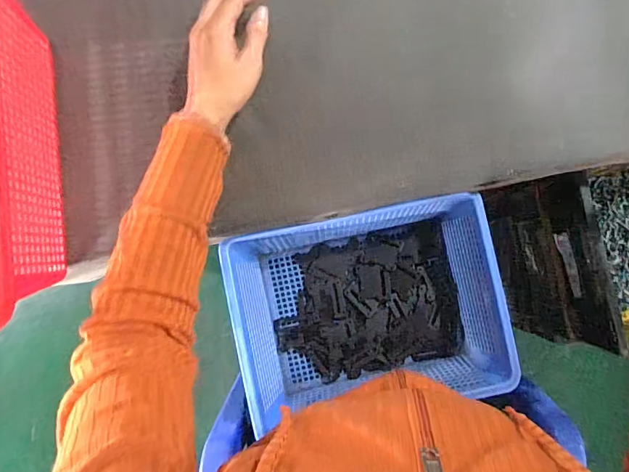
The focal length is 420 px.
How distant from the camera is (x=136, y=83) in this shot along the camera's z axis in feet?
1.50

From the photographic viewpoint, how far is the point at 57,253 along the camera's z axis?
1.421ft

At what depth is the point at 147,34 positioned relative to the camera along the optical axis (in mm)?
457

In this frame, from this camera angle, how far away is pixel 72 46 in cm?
45.4

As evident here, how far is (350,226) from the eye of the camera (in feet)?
1.81

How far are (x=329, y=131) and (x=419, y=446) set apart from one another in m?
0.31

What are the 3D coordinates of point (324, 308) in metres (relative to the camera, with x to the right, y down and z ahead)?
(0.015, 0.096, 0.552)

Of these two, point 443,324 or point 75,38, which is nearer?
point 75,38

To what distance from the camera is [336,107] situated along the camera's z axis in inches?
17.53

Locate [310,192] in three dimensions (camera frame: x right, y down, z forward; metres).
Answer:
(-0.003, -0.046, 0.449)

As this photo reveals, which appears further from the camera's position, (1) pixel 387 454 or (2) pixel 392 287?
(2) pixel 392 287

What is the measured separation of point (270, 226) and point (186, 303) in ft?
0.39

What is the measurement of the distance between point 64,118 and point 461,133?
41.6 centimetres

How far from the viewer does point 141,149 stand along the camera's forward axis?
17.50 inches

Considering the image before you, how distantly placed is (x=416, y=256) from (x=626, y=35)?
352 mm

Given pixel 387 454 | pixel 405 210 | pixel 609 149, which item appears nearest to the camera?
pixel 387 454

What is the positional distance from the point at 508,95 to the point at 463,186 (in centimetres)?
11.3

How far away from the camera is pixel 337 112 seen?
44.6 cm

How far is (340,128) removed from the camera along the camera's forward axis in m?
0.45

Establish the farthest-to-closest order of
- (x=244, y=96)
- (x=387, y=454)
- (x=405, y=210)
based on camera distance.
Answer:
(x=405, y=210) > (x=244, y=96) > (x=387, y=454)

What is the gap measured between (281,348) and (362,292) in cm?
12.9

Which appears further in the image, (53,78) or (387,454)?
(53,78)

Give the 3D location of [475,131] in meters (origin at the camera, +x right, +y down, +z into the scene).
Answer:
(0.179, -0.115, 0.445)
